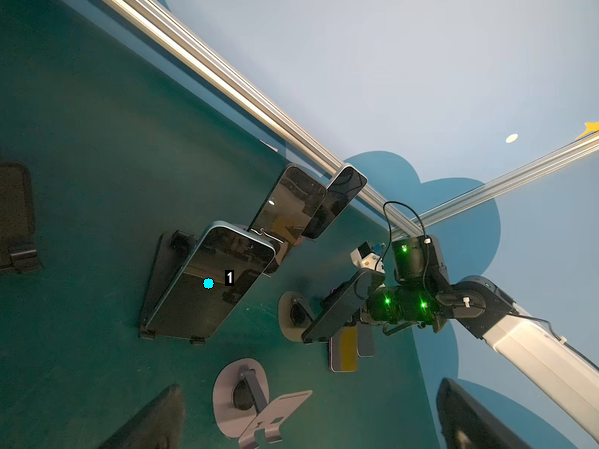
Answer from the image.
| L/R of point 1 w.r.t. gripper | Left |
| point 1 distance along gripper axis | 15 centimeters |
